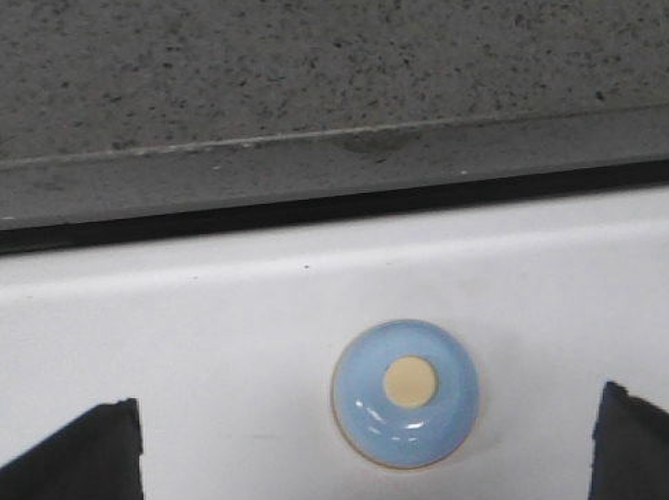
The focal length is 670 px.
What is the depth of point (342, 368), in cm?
27.1
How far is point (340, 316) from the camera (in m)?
0.304
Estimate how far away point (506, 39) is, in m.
0.231
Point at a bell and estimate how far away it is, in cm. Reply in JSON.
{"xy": [406, 393], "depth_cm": 25.4}
